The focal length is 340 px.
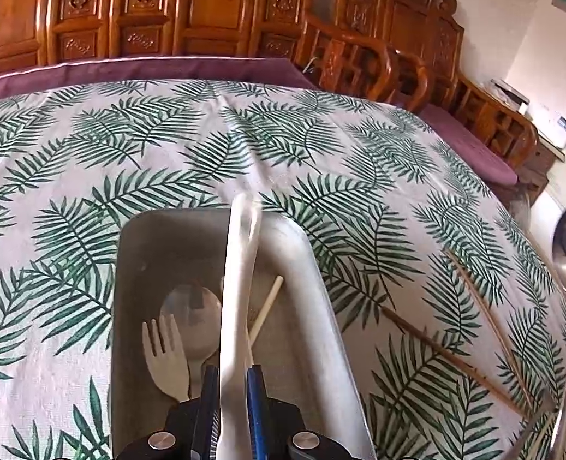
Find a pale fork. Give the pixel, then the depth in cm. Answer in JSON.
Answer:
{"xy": [164, 352], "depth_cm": 17.6}

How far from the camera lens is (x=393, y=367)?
233 millimetres

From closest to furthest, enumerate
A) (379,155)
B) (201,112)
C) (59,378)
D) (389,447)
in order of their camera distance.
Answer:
1. (59,378)
2. (389,447)
3. (201,112)
4. (379,155)

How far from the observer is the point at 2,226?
22.5 centimetres

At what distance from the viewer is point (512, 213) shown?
1511 mm

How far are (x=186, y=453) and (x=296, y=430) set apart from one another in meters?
0.03

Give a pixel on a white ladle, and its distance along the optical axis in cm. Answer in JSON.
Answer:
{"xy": [240, 276], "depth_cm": 14.2}

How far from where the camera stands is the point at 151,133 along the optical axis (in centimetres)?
37.7

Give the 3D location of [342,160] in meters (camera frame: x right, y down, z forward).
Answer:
(0.081, -0.094, 0.442)

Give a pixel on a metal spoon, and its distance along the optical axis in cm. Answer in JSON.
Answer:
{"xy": [189, 314], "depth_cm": 20.1}

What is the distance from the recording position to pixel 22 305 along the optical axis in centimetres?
18.3

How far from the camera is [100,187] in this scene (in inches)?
11.37

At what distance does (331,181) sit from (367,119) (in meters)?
0.28

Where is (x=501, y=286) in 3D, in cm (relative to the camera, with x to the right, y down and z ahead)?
(28.4, 5.7, 36.1)

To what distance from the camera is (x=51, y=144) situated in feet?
1.07

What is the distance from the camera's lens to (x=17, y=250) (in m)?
0.21

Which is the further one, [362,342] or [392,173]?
[392,173]

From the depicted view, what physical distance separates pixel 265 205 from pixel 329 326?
16.7cm

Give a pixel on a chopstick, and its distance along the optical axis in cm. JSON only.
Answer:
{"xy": [268, 303], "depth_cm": 23.7}

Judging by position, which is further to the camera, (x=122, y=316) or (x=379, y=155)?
(x=379, y=155)

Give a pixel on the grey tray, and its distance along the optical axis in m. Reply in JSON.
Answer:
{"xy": [322, 314], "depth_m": 0.193}

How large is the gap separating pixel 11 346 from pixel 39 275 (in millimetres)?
63
